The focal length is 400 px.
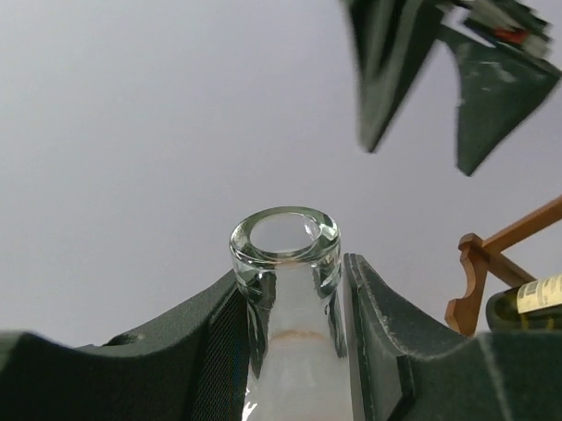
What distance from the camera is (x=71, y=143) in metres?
0.642

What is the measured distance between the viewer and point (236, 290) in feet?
0.361

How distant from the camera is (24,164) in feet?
2.079

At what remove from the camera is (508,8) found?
19.6 centimetres

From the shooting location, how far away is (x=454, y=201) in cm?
69.1

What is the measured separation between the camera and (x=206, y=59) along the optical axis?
66.9 cm

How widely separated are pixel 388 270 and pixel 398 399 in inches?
25.64

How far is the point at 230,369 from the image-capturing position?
0.096 meters

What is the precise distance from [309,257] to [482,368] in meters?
0.073

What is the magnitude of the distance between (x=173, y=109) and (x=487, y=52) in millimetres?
509

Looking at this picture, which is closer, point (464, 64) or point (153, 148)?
point (464, 64)

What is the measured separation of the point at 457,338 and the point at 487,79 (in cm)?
24.3

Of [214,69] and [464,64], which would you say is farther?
[214,69]

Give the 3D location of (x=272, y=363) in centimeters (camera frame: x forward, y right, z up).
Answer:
(11.7, -0.2, -4.4)

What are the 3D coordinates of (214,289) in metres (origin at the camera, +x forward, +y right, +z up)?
(0.108, -0.017, -0.021)

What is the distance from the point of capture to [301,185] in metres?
0.672

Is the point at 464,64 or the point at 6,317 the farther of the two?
the point at 6,317

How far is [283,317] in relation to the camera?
110mm

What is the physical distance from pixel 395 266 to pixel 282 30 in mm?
450

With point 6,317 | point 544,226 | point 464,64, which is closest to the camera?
point 464,64

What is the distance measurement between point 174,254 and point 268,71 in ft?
1.107

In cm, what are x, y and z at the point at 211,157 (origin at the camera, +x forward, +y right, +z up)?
(66.2, -11.0, 8.5)

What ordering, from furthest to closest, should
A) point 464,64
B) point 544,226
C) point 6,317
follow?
point 6,317
point 544,226
point 464,64
